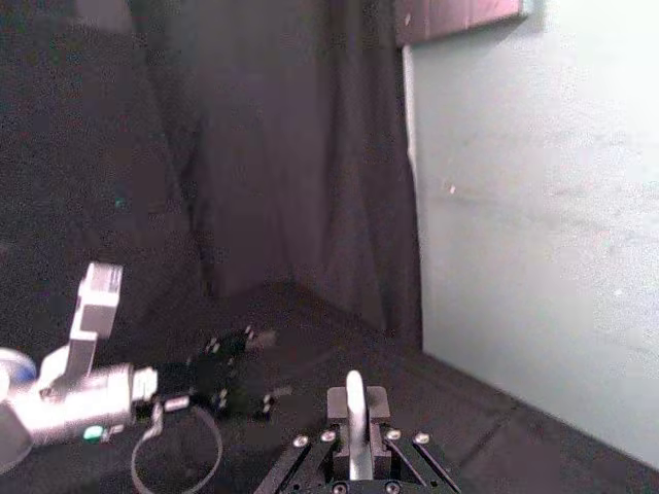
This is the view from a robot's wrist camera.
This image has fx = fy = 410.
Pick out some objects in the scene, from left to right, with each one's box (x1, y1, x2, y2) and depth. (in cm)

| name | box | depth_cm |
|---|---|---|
| black curtain | [0, 0, 226, 364] | 70.2 |
| black curtain | [131, 0, 421, 347] | 83.7 |

